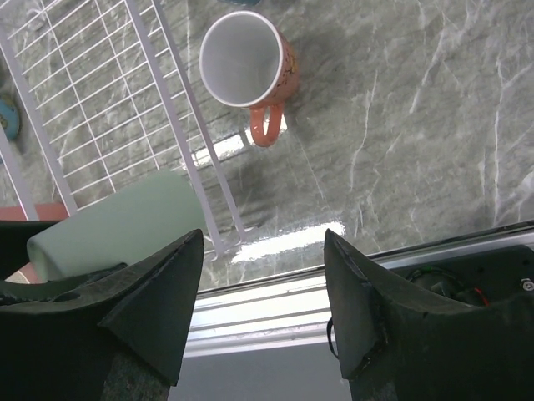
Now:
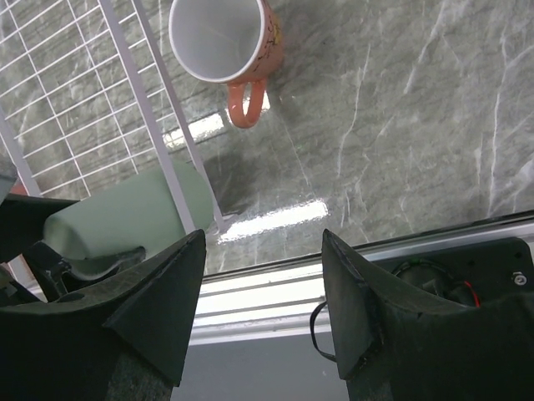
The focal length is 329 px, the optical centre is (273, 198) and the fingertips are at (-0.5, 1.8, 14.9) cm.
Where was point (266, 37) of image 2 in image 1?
[284, 67]
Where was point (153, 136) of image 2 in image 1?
[183, 154]
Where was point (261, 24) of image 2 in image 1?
[280, 56]
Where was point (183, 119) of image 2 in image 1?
[209, 139]
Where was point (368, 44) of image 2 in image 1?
[375, 70]
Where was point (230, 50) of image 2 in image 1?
[251, 79]
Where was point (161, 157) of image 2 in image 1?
[191, 173]
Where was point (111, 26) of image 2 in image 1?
[148, 59]
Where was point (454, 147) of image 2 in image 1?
[458, 161]
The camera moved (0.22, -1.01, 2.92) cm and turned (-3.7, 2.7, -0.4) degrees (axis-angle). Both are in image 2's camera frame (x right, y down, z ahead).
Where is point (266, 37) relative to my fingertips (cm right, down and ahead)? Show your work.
Same point in image 1: (284, 67)
Lens distortion: small
With the camera's turn undone = (284, 67) rotated by (3.7, -2.7, 0.4) degrees = (270, 42)
Parallax in y = 42 - 37 = 5 px, too small to triangulate
Depth by eye ≈ 24.6 cm
Right of the camera = (x - centre x) * depth / focal length = (266 - 273) * 24.6 / 329 = -0.5 cm
Down from the camera = (y - centre y) * depth / focal length = (37 - 198) * 24.6 / 329 = -12.0 cm
From the fingertips = (right, down, depth) - fingertips = (-0.5, -12.0, 24.6) - (-0.5, 1.8, 14.9) = (0.0, -13.8, 9.7) cm
Between the fingers? no
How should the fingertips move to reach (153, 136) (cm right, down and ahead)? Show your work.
Same point in image 1: (183, 154)
Lens distortion: small, but the shift is too small to rely on once the turn is undone
Depth by eye ≈ 28.5 cm
Right of the camera = (x - centre x) * depth / focal length = (153 - 273) * 28.5 / 329 = -10.4 cm
Down from the camera = (y - centre y) * depth / focal length = (136 - 198) * 28.5 / 329 = -5.4 cm
From the fingertips = (right, down, depth) - fingertips = (-10.4, -5.4, 28.5) - (-0.5, 1.8, 14.9) = (-9.9, -7.2, 13.6) cm
Between the fingers? no
